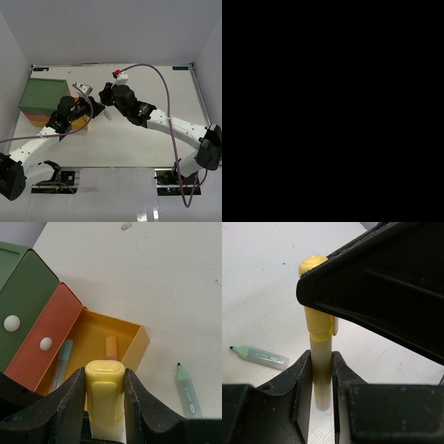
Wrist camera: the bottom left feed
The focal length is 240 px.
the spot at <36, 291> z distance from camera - 334 mm.
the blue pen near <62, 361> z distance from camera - 460 mm.
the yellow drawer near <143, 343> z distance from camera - 405 mm.
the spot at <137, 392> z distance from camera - 103 mm.
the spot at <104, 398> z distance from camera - 140 mm.
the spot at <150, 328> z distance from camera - 442 mm.
